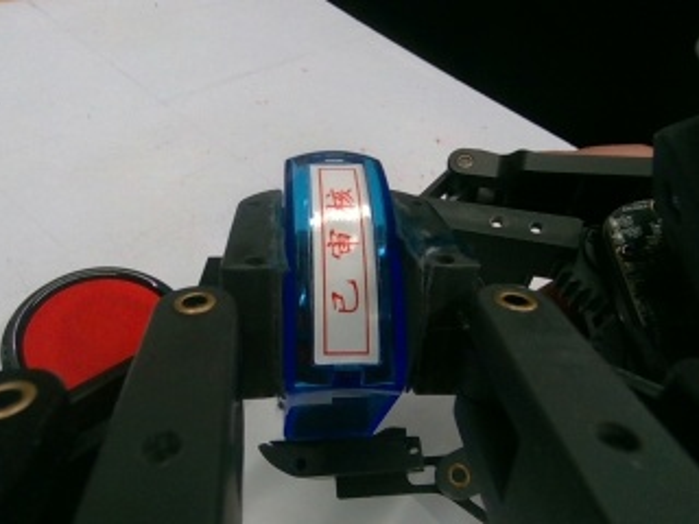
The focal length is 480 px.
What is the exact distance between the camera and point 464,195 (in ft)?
0.48

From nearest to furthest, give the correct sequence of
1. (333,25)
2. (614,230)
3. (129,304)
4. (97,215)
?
(614,230), (129,304), (97,215), (333,25)

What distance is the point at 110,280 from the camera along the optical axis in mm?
192

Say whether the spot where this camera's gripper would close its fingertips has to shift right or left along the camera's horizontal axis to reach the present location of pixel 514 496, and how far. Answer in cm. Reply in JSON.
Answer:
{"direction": "right", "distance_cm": 2.7}

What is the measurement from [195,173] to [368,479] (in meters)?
0.21

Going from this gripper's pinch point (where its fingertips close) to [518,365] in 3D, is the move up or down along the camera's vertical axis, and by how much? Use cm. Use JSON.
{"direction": "down", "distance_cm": 1.8}

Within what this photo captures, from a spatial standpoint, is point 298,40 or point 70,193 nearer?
point 70,193

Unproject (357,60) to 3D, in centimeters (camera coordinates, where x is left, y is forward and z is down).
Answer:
(-0.6, 43.9, -18.6)

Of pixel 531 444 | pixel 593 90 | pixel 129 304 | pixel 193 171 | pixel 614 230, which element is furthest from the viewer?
pixel 593 90

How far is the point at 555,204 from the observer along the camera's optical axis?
0.14 m

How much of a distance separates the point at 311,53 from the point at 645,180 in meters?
0.35

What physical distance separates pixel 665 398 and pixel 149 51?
375 mm

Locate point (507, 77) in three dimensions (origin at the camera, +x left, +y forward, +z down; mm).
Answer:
(-214, 668, -252)

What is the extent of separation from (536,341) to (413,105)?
0.37 m

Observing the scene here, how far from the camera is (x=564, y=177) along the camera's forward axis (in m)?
0.14

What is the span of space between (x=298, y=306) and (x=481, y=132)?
1.222ft

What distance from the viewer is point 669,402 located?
6.7 centimetres

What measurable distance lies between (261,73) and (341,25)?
157mm

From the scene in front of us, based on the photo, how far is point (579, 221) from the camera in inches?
5.24

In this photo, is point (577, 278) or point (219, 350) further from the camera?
point (577, 278)

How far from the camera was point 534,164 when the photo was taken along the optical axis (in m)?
0.14

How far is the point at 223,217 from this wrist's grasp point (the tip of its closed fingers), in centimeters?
16.2

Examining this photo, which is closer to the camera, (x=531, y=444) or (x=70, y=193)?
(x=531, y=444)

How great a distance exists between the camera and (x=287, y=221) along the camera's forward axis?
96mm

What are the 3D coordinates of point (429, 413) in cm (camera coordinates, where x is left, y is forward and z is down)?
(-3.5, 21.8, 6.9)

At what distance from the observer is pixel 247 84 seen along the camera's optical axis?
35.2 cm

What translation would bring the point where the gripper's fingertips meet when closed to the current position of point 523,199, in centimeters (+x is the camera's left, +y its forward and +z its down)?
(-5.5, 3.5, -1.4)
